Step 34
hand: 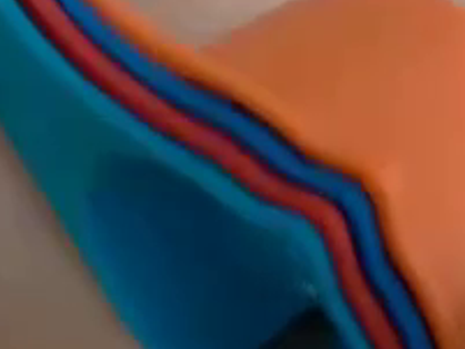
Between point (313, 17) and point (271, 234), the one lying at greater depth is point (313, 17).
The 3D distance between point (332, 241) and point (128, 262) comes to 1.8 in.
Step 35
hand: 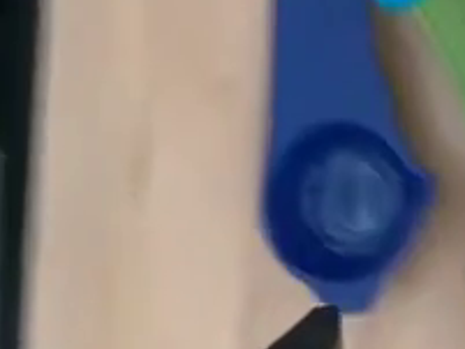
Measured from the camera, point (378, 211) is 9.1 in away.
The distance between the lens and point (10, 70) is 13.1 in.
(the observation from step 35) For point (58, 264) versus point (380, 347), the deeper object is point (58, 264).
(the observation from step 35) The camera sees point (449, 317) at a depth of 9.0 in.
